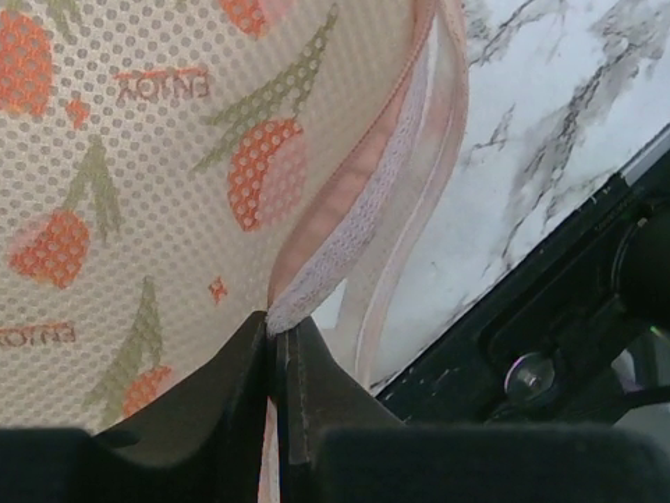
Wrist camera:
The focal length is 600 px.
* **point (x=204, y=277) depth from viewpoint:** 20.4 centimeters
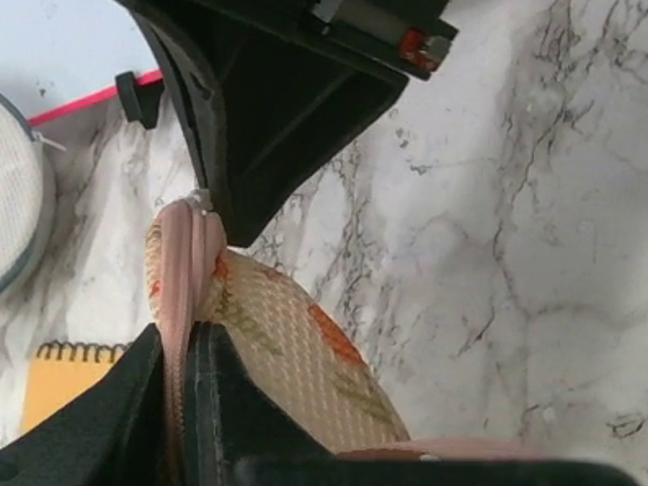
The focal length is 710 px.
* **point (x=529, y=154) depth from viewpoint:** 34.6 centimeters
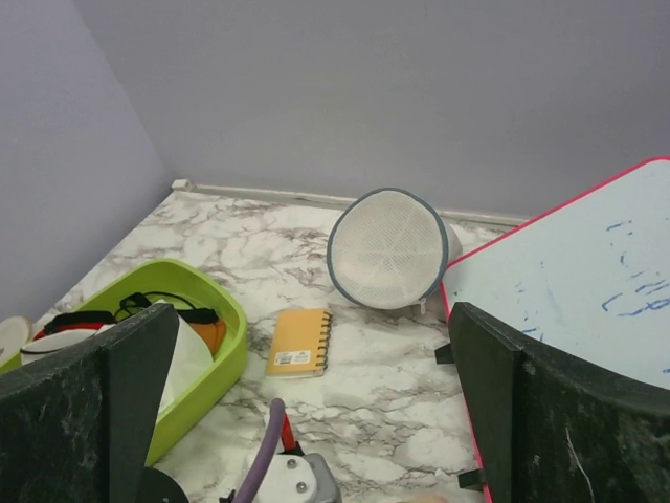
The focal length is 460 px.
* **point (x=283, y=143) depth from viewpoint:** 84.7 centimeters
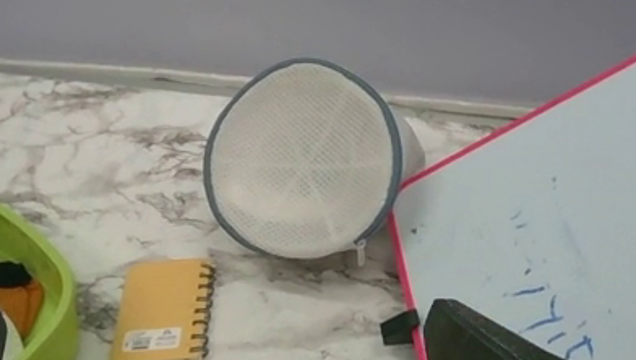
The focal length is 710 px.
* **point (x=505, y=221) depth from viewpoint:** 52.1 centimeters
